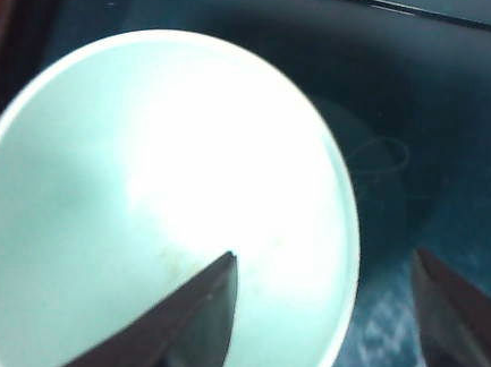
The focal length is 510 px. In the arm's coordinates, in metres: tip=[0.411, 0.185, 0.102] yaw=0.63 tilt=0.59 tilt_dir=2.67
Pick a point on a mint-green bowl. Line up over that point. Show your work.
Mint-green bowl: at (160, 151)
Spot straight below the gripper: (339, 263)
Gap right in the image ≈ -0.076 m
Gap up in the image ≈ 0.035 m
Image right, in the arm's axes = (cos(yaw), sin(yaw)) = (cos(0.63), sin(0.63)) = (0.808, 0.589)
Image up, in the arm's axes = (-sin(yaw), cos(yaw)) = (-0.589, 0.808)
Move = gap right * image right + gap up * image up = -0.076 * (0.808, 0.589) + 0.035 * (-0.589, 0.808) = (-0.082, -0.016) m
New position = tip + move = (0.411, 0.185) + (-0.082, -0.016) = (0.329, 0.169) m
Distance to move = sqrt((-0.082)^2 + (-0.016)^2) = 0.084 m
Lined up already (within 0.02 m)? 0.084 >= 0.02, so no
